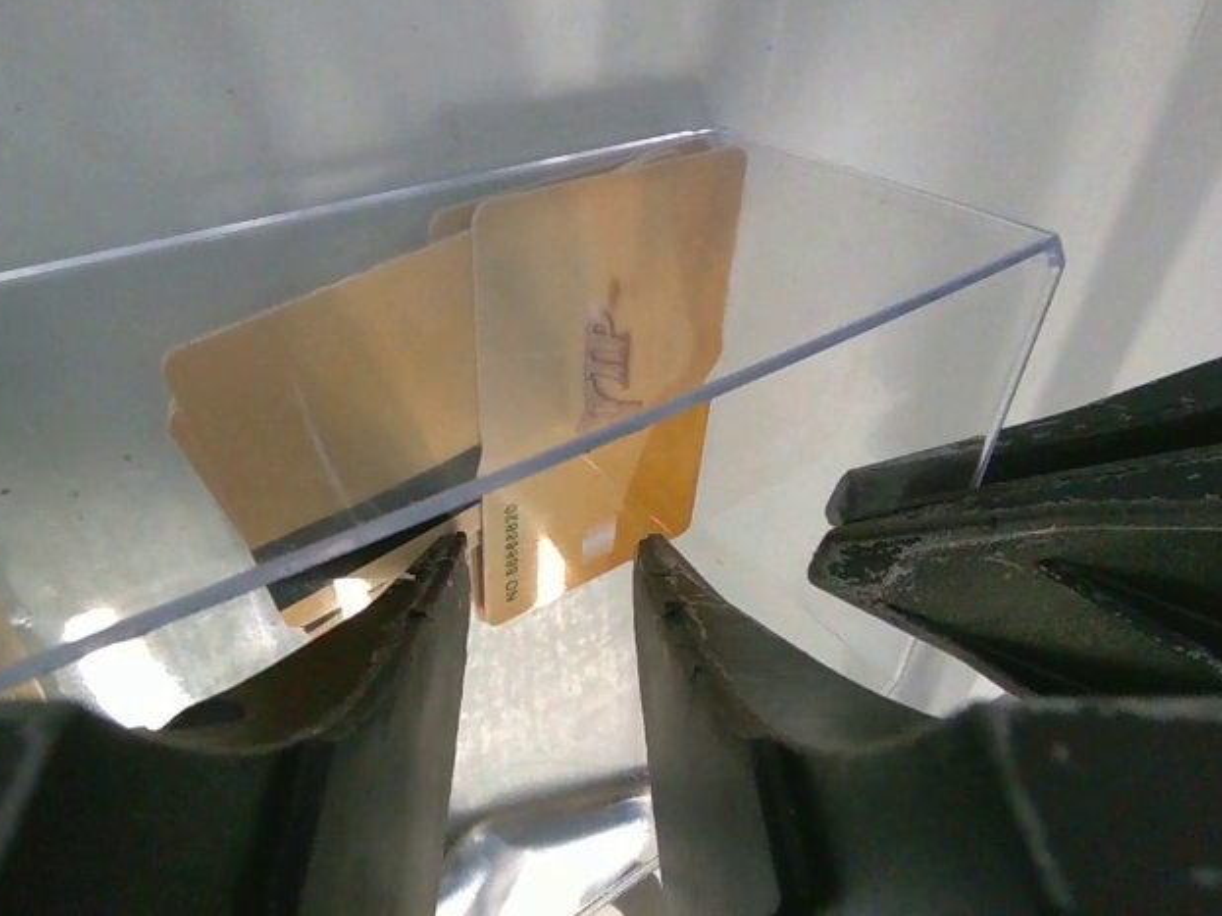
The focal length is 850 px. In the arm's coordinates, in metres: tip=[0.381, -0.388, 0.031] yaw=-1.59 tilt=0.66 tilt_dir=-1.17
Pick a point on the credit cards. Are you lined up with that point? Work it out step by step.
Credit cards: at (603, 328)
Going straight down, the gripper lands at: (523, 530)
Gap right in the image ≈ 0.017 m
Gap up in the image ≈ 0.035 m
Image right, in the arm's axes = (cos(yaw), sin(yaw)) = (cos(-1.59), sin(-1.59)) = (-0.019, -1.000)
Image up, in the arm's axes = (-sin(yaw), cos(yaw)) = (1.000, -0.019)
Move = gap right * image right + gap up * image up = 0.017 * (-0.019, -1.000) + 0.035 * (1.000, -0.019) = (0.035, -0.018) m
New position = tip + move = (0.381, -0.388) + (0.035, -0.018) = (0.416, -0.406) m
Length of the move = sqrt(0.035^2 + (-0.018)^2) = 0.039 m
Lined up (within 0.02 m)? 0.039 >= 0.02, so no
